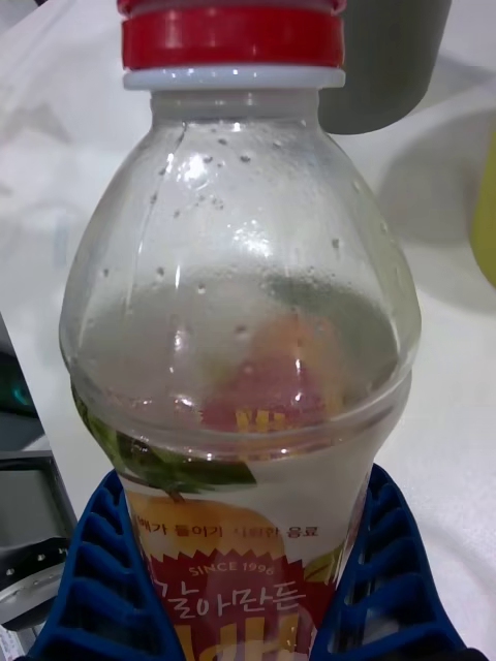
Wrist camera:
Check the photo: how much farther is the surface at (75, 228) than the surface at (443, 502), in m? 0.204 m
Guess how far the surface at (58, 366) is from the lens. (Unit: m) 0.431 m
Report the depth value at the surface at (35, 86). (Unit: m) 0.642 m
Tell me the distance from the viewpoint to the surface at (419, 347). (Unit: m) 0.340 m
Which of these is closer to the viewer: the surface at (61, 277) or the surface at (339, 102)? the surface at (339, 102)
